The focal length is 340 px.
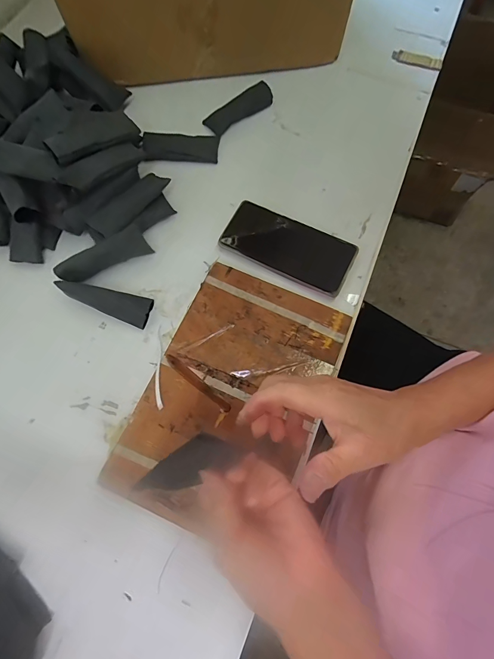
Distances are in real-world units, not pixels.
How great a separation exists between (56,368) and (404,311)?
1126 mm

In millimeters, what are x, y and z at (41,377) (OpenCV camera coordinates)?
(-233, 55, 388)

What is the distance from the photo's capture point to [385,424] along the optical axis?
23.3 centimetres

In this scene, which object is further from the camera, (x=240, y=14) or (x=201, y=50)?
(x=240, y=14)

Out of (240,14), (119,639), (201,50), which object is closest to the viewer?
(119,639)

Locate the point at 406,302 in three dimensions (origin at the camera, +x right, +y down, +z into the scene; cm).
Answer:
(56.9, -9.7, 121.6)

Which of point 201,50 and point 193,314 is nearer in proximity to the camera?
point 193,314

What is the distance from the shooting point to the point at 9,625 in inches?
12.11

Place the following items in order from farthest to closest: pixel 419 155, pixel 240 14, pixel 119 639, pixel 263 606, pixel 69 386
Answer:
pixel 419 155, pixel 240 14, pixel 69 386, pixel 119 639, pixel 263 606

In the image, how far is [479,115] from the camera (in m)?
0.91

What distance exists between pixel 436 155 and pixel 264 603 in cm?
123.1

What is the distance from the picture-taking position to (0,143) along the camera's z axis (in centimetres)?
38.1

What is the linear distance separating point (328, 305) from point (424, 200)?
1075 millimetres

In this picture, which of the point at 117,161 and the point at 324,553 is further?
the point at 117,161

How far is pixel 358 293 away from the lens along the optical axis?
41.7 centimetres

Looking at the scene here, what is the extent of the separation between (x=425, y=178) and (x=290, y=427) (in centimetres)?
117.4

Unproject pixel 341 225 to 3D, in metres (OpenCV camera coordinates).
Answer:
(0.124, -0.136, 0.448)

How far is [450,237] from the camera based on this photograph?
1294mm

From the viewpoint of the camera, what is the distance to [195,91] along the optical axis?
508mm

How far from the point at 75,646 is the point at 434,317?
1240 millimetres

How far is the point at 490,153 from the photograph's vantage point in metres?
1.02

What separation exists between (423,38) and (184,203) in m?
0.48

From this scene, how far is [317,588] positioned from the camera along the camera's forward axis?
208 millimetres
